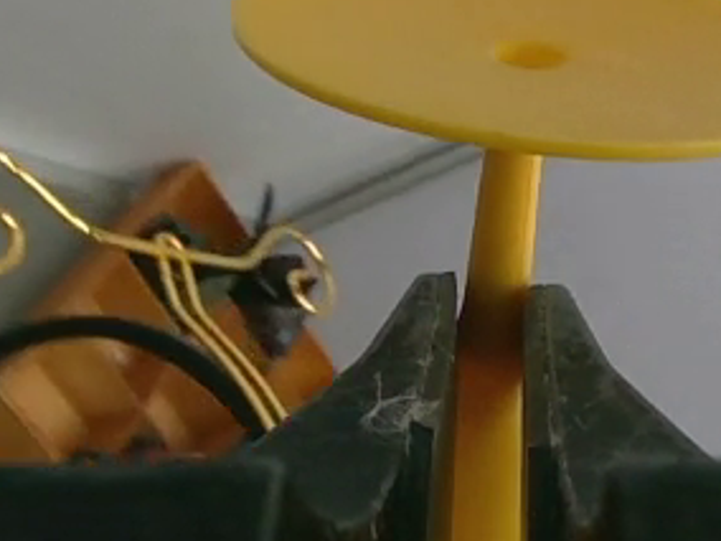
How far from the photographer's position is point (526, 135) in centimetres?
10.2

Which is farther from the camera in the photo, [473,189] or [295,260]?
[473,189]

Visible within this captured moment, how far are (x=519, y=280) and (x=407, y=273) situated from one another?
89.3cm

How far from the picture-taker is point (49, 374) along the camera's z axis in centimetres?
71.1

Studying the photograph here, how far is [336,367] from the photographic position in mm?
1054

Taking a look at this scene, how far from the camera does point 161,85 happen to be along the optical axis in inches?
29.95

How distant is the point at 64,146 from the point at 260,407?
0.47 m

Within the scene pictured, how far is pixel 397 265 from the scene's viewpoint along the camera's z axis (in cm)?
103.4

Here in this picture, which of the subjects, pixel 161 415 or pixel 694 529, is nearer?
pixel 694 529

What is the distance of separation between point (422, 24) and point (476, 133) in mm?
29

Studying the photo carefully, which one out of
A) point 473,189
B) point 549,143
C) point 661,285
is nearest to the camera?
point 549,143

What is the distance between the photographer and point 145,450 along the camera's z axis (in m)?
0.69

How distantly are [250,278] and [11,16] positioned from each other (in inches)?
12.39

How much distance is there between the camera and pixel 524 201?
0.13 m

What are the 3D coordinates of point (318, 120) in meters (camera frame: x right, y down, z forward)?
(-0.036, -0.134, 0.894)

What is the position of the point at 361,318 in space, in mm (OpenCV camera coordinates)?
(4, 49, 1046)

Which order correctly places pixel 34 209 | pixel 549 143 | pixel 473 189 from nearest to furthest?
pixel 549 143 → pixel 34 209 → pixel 473 189

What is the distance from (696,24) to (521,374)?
0.06 m

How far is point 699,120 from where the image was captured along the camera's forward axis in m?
0.10

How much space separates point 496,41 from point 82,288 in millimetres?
625

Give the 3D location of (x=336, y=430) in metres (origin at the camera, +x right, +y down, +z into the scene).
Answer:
(-0.002, 0.014, 0.091)

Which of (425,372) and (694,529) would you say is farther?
(425,372)

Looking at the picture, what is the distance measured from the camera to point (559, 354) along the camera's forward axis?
0.11 m
